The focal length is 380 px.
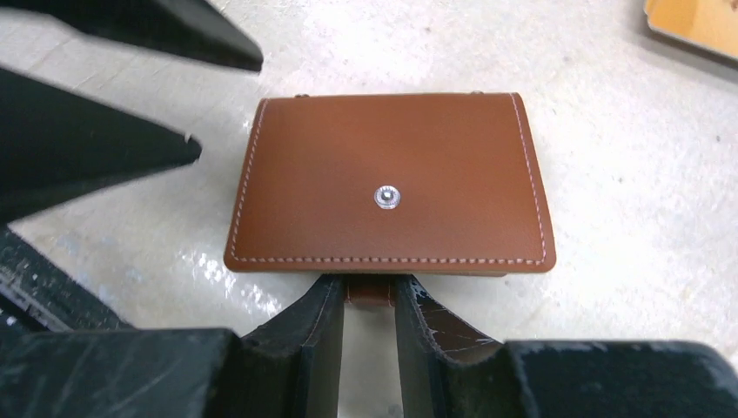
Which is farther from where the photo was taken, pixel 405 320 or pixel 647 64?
pixel 647 64

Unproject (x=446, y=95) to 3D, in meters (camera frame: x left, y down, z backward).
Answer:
(-0.026, -0.044, -0.141)

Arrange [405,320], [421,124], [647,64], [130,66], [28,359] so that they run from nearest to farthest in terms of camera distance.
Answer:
[28,359] < [405,320] < [421,124] < [647,64] < [130,66]

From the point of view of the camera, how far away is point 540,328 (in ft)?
0.500

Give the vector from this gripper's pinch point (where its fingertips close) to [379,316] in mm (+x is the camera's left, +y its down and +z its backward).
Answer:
(-3, 17, -11)

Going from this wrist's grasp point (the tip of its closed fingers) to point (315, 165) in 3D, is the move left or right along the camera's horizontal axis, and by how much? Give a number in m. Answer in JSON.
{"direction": "left", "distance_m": 0.019}

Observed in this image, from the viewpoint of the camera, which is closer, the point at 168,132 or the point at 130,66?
the point at 168,132

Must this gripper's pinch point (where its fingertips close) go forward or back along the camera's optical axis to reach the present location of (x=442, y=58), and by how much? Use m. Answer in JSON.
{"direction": "forward", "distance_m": 0.019}

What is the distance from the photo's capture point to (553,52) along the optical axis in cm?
16.2

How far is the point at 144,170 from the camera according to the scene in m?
0.119

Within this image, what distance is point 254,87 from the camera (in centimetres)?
17.5

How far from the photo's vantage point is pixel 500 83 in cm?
16.4

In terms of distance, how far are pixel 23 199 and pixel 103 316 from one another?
105mm

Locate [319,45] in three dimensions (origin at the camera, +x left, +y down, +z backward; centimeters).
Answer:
(2.6, -7.8, -17.4)

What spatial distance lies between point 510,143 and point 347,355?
0.349 ft

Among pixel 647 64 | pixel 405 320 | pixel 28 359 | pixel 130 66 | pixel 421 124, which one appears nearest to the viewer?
pixel 28 359

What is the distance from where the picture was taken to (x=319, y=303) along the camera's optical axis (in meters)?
0.102

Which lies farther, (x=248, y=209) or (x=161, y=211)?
(x=161, y=211)

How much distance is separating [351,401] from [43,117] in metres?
0.144

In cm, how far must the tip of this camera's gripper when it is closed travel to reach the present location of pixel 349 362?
3.9

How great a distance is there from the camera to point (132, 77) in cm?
18.2

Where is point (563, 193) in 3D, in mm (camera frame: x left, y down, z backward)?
(-78, -9, -157)

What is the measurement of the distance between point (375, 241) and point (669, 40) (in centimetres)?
15.4

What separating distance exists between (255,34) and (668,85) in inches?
7.23

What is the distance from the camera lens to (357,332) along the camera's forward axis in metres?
0.160

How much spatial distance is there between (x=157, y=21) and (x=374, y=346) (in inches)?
5.23

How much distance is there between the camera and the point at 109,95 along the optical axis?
0.182 meters
